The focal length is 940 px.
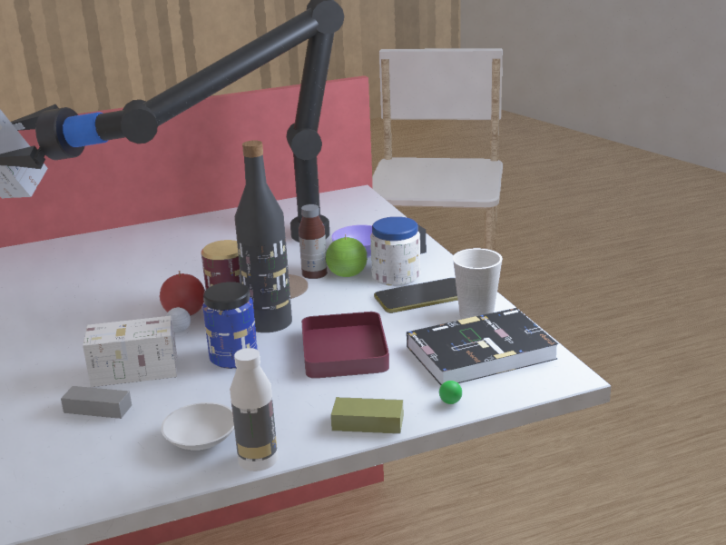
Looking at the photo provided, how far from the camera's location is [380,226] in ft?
5.324

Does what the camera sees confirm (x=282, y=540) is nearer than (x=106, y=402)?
No

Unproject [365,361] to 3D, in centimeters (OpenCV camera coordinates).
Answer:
(0.3, 12.9, 136.7)

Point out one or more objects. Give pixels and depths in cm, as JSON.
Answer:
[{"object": "bowl", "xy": [198, 425], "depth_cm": 126.6}, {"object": "jar", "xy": [395, 251], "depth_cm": 160.3}, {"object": "block", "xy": [96, 401], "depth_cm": 129.3}]

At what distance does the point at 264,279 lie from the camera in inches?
57.59

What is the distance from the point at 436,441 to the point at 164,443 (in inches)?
14.08

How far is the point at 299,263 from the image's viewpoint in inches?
68.44

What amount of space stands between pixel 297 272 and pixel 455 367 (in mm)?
465

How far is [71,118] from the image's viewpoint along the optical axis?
5.163 ft

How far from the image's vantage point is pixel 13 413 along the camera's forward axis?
4.327 ft

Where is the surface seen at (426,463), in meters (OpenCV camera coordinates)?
(0.171, 0.510, 2.520)

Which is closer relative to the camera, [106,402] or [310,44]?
[106,402]

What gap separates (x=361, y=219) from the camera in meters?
1.925

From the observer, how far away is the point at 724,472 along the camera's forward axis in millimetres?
2434

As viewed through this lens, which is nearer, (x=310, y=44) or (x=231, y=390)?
(x=231, y=390)

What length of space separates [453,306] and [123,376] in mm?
539

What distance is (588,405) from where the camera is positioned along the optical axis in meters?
1.323

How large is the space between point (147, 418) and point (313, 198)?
2.104 ft
